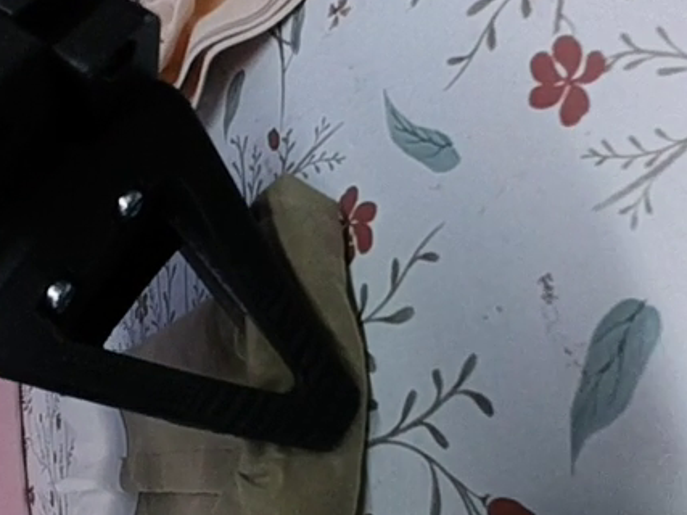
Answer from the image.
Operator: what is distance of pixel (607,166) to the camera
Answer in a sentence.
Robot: The depth is 9.2 centimetres.
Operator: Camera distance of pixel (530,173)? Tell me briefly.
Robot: 10.4 centimetres.
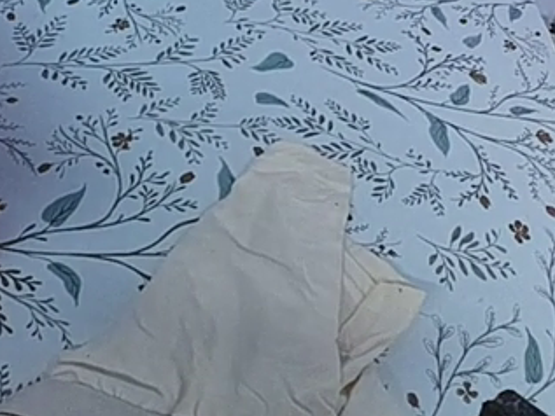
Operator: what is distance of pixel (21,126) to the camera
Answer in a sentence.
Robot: The depth is 34.0 centimetres.
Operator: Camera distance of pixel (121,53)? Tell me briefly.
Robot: 39.6 centimetres.
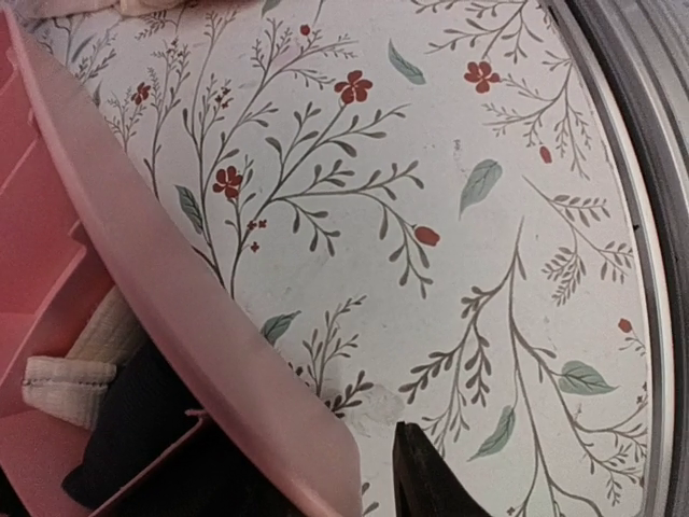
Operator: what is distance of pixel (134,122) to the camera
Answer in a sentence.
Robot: The depth is 17.4 centimetres.
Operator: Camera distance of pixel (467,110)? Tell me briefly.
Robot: 15.4 centimetres.
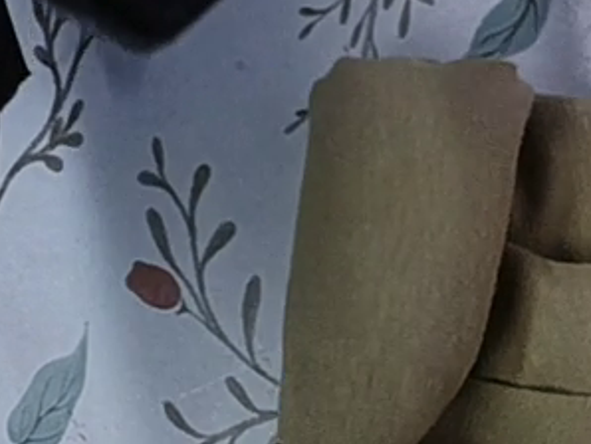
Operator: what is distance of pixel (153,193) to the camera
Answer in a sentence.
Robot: The depth is 11.5 centimetres.
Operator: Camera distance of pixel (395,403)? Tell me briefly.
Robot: 8.0 centimetres.
